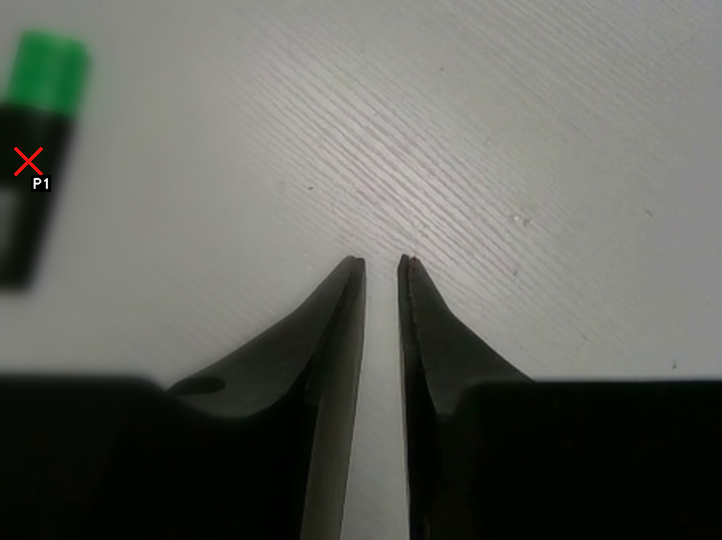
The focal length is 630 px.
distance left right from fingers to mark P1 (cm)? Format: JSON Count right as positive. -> {"right_cm": -14.7}
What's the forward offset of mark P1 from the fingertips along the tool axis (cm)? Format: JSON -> {"answer_cm": 8.9}
